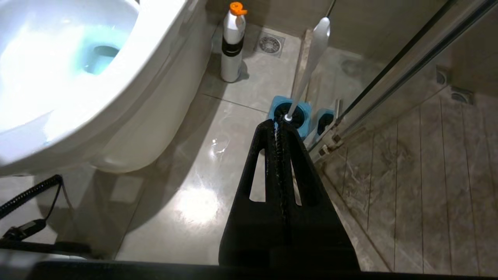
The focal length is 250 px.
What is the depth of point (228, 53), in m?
0.71
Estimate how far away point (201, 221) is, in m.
0.67
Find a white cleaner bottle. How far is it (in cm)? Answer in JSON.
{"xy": [232, 43], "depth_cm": 67.6}
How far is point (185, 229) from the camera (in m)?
0.66
